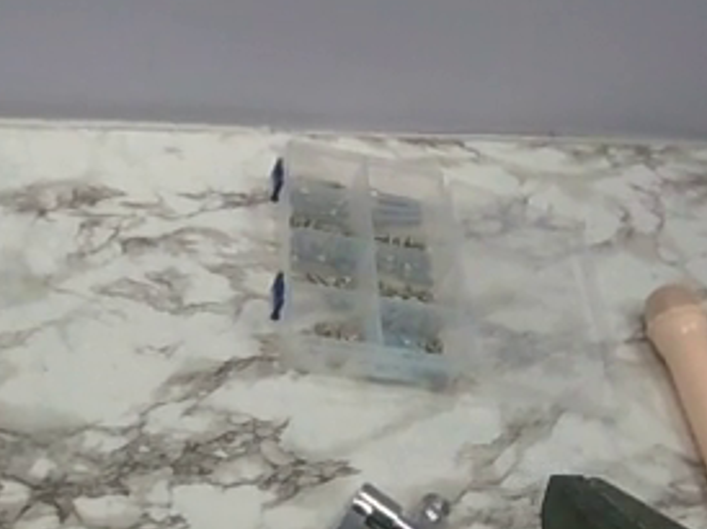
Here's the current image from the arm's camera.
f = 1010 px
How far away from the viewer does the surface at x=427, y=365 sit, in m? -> Depth: 0.722 m.
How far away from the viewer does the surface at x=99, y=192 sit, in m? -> Depth: 0.758 m.
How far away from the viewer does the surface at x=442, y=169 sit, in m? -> Depth: 0.905 m.
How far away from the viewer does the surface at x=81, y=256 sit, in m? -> Depth: 0.709 m.
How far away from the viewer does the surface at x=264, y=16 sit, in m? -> Depth: 0.792 m.
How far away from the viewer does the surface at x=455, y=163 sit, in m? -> Depth: 0.912 m.
